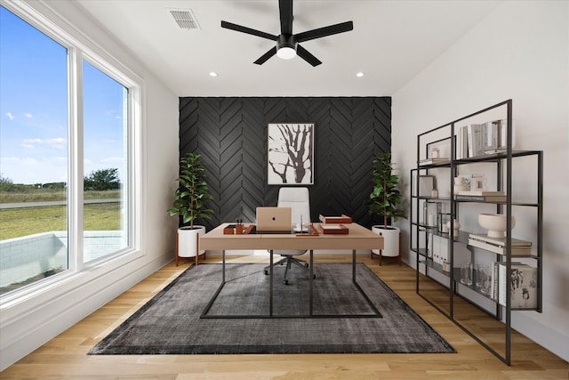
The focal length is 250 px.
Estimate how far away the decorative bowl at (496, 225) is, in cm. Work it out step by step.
Endpoints: (478, 223), (515, 223)
Real span ≈ 26.2 cm
Span in pixels = 515 - 478 = 37 px
Depth = focal length × real span / span in pixels = 250 × 26.2 / 37 = 177.0 cm
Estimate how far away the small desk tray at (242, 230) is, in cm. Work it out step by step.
Endpoints: (223, 229), (255, 229)
Real span ≈ 29.7 cm
Span in pixels = 255 - 223 = 32 px
Depth = focal length × real span / span in pixels = 250 × 29.7 / 32 = 232.0 cm
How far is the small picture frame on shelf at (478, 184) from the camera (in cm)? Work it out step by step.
Endpoints: (469, 183), (486, 183)
Real span ≈ 13.3 cm
Span in pixels = 486 - 469 = 17 px
Depth = focal length × real span / span in pixels = 250 × 13.3 / 17 = 195.6 cm
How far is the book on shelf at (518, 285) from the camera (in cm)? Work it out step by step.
Endpoints: (515, 262), (515, 309)
Real span ≈ 31.0 cm
Span in pixels = 309 - 262 = 47 px
Depth = focal length × real span / span in pixels = 250 × 31.0 / 47 = 164.9 cm
